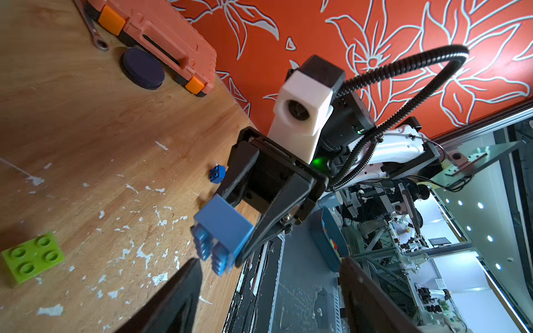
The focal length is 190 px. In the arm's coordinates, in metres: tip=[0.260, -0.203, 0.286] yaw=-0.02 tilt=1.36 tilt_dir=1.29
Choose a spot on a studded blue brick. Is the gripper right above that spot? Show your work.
Studded blue brick: pixel (221, 231)
Spot straight below the gripper: (94, 317)
Offset right in the image ~ -0.008 m (measured parallel to the ground, though from here the point appears right of the landing spot)
Offset up in the image ~ 0.025 m
Image right, in the arm's axes = (cos(yaw), sin(yaw)) = (cos(-0.02), sin(-0.02)) = (1.000, -0.020)
Image up, in the arm's axes = (-sin(yaw), cos(yaw)) = (0.020, 1.000)
Move = offset right * image right + offset up * image up = -0.008 * (1.000, -0.020) + 0.025 * (0.020, 1.000) = (-0.007, 0.025) m
Goal = tip + move = (0.260, -0.203) + (-0.007, 0.025) = (0.253, -0.178) m
Length of the move = sqrt((-0.007)**2 + 0.025**2) = 0.026 m
Lined up (within 0.02 m)? 0.026 >= 0.02, so no
